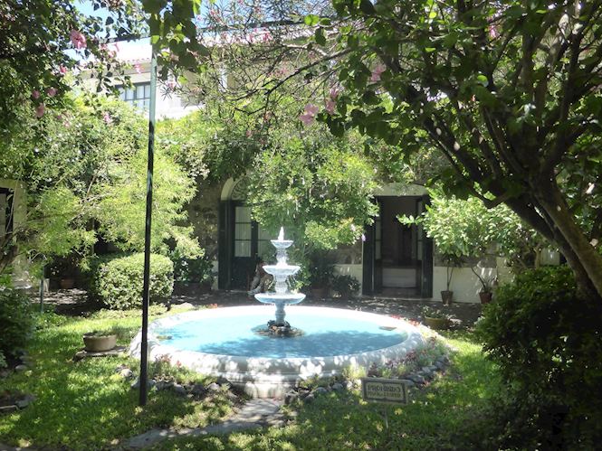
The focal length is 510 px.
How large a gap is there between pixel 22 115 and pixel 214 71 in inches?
110

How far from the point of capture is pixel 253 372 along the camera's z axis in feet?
18.8

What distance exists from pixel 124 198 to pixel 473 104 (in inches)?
285

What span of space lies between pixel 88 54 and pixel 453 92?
440 centimetres

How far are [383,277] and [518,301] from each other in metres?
12.4

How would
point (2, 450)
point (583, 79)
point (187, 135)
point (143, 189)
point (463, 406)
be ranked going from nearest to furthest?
point (583, 79) → point (2, 450) → point (463, 406) → point (143, 189) → point (187, 135)

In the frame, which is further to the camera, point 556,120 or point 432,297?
point 432,297

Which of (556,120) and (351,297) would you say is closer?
(556,120)

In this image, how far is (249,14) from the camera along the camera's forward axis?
538cm

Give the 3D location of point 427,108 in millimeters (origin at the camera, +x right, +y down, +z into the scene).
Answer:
(661, -609, 2633)

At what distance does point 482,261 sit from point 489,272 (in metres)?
0.32

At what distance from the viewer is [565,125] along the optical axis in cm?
252

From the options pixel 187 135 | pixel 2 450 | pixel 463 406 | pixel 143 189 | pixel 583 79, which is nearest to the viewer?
pixel 583 79

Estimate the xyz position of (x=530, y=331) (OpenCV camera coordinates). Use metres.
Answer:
(1.49, 0.69, 3.29)

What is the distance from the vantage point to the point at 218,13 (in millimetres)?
5538

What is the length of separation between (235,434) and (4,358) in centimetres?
386

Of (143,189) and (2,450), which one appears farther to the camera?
(143,189)

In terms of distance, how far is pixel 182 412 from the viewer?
15.5ft

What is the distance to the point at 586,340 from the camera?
10.0ft

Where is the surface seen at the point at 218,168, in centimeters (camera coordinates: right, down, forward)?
(-213, -147, 1307)

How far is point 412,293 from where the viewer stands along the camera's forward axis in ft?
46.9

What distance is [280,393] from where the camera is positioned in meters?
5.47

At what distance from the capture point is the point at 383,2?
9.13 feet
